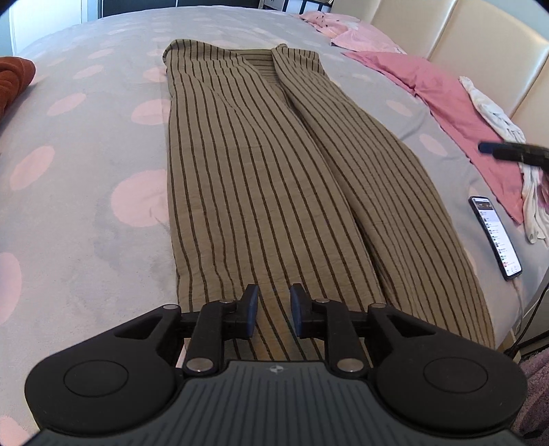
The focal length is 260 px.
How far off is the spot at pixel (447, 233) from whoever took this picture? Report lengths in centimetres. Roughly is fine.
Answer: 23 cm
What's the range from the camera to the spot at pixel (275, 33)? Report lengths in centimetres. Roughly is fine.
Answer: 68 cm
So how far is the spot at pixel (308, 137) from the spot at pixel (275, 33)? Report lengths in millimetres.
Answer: 703 mm
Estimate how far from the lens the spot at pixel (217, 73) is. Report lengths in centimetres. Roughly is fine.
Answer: 32 cm
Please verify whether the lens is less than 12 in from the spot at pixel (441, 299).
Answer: yes
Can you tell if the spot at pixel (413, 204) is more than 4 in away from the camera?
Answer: yes
